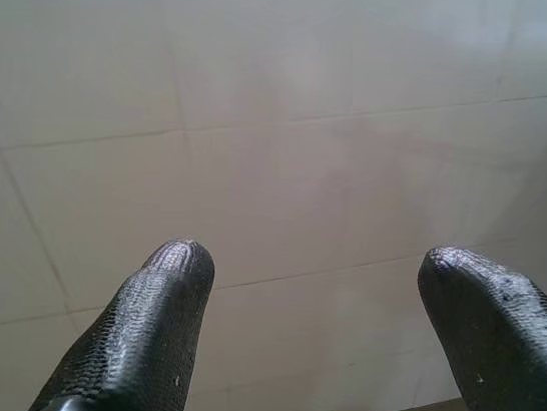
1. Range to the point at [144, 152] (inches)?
18.0 in.
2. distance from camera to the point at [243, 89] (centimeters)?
43.8 cm.
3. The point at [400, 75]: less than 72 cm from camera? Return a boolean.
True
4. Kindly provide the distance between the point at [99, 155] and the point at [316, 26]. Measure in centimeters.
26.6 cm.
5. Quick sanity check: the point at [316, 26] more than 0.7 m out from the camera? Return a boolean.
False
